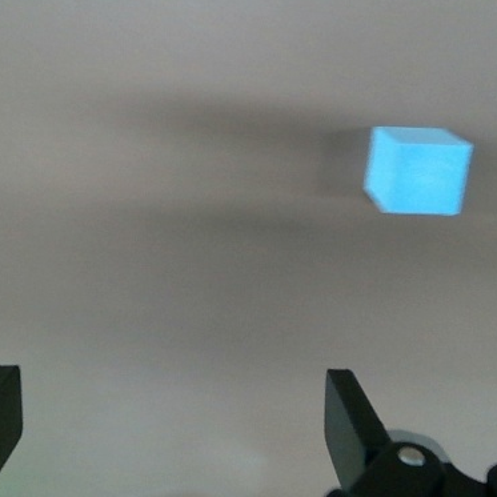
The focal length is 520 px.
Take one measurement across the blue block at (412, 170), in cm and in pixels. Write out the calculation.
Real size ≈ 8.2 cm
Opposite edges: (366, 167), (466, 174)
Size in the image = √((466 − 366)² + (174 − 167)²) = 100 px
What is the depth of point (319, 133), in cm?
45.9
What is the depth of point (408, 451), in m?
0.104
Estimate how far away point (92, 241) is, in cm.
49.8
